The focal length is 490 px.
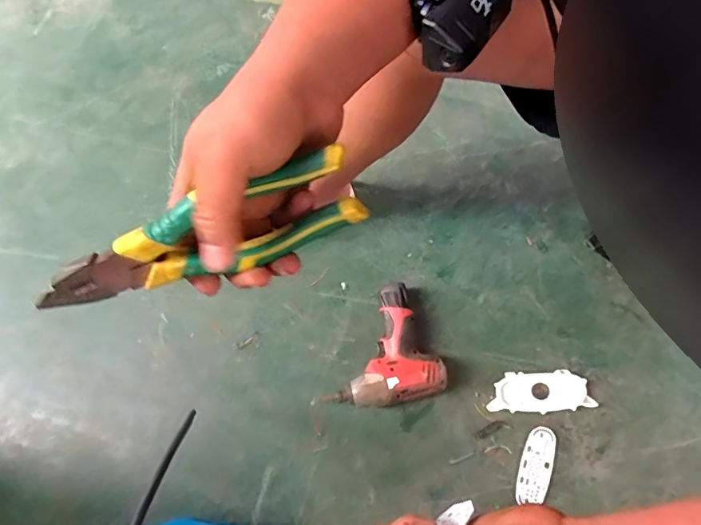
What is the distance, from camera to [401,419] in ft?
2.427

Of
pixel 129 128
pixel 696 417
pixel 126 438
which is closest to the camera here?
pixel 696 417

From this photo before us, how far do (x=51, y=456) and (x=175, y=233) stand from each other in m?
0.681

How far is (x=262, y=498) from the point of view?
0.718 m

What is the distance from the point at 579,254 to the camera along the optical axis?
0.803m

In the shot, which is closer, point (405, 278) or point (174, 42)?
point (405, 278)

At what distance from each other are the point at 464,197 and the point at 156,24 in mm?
733

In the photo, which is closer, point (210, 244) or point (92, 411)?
point (210, 244)

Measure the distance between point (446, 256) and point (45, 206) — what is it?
725mm

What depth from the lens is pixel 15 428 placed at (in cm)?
76.9

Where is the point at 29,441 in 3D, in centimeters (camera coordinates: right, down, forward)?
(-49.7, 27.7, 76.5)

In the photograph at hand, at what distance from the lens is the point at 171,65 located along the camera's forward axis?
99.8 cm

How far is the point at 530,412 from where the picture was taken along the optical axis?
72.0cm

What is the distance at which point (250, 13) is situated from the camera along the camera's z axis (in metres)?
1.034

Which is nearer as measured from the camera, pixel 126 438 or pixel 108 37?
pixel 126 438

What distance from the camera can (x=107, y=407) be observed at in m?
0.778

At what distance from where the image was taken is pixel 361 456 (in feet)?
2.390

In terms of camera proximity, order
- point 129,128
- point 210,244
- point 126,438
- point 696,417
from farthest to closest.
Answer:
point 129,128, point 126,438, point 696,417, point 210,244

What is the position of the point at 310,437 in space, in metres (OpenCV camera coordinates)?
(-0.059, 0.262, 0.739)

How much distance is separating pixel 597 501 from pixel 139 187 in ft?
3.002

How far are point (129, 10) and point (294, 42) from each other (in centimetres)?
96.0

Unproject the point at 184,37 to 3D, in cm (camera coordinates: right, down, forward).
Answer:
(-34.3, -46.3, 101.7)

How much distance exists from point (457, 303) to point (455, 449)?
0.220 metres
